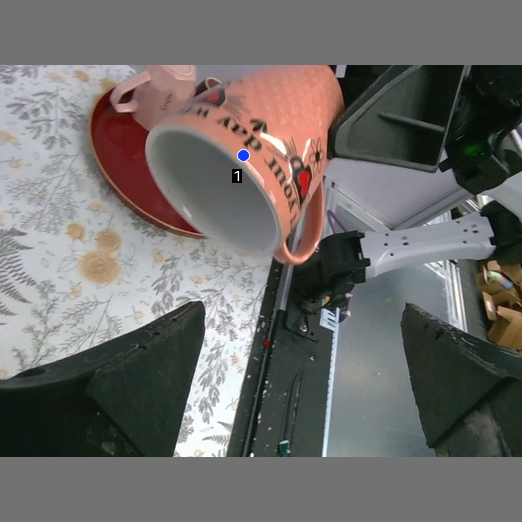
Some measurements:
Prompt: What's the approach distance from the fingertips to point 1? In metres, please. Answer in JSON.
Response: {"estimate_m": 0.026}

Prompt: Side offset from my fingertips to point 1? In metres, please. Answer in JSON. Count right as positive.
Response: {"right_m": -0.019}

